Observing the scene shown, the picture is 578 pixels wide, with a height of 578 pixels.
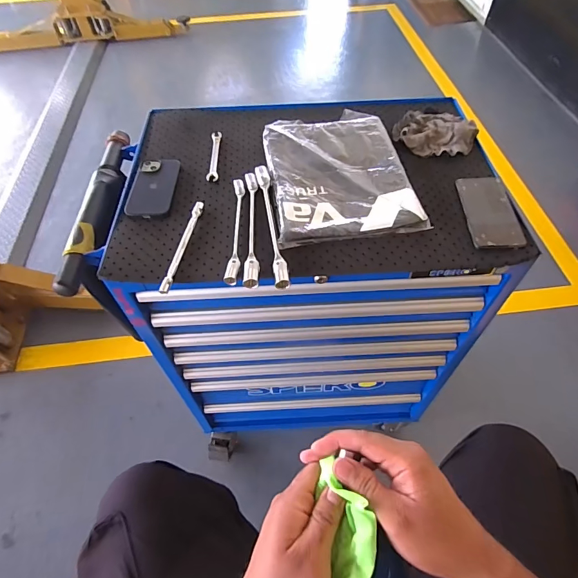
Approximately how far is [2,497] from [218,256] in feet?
4.396

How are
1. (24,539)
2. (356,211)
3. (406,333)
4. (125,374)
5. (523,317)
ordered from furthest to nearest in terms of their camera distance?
(523,317)
(125,374)
(24,539)
(406,333)
(356,211)

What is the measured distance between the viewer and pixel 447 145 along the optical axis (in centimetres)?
74.5

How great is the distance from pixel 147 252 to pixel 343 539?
479 millimetres

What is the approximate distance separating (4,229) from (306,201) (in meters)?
1.998

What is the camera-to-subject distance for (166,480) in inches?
20.83

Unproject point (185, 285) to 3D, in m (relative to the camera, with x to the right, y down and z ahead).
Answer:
(-0.153, -0.006, 0.586)

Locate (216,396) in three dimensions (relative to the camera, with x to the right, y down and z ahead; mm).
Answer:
(-198, 293, 1074)

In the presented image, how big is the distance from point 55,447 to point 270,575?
1.447m

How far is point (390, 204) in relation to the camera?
0.650 metres

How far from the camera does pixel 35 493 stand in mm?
1328

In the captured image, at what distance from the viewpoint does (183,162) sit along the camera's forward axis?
0.757m

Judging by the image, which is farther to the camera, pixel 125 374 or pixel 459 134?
pixel 125 374

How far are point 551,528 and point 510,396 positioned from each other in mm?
1394

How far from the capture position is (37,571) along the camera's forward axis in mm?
1183

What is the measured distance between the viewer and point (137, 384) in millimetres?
1519

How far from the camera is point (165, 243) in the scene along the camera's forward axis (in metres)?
0.633

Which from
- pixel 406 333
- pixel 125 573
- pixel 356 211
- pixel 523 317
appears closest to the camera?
pixel 125 573

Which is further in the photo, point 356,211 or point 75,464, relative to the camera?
point 75,464

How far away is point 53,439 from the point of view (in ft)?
4.709

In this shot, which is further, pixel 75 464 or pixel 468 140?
pixel 75 464

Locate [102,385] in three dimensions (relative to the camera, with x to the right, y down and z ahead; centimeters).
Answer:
(-71.1, 36.6, 150.9)

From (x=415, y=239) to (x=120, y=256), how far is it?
0.463 m
